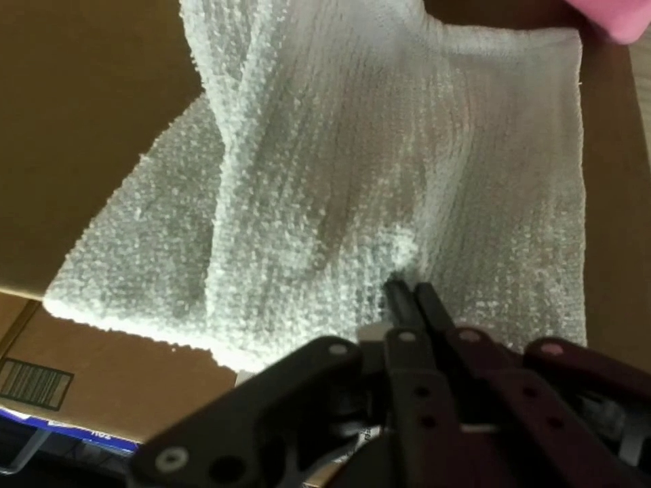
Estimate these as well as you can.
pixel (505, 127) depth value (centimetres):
20.1
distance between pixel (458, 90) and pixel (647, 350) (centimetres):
11.9
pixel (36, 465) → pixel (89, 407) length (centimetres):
240.3
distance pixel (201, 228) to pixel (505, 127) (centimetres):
12.6
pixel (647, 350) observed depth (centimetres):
17.0
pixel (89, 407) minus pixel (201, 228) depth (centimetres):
30.4
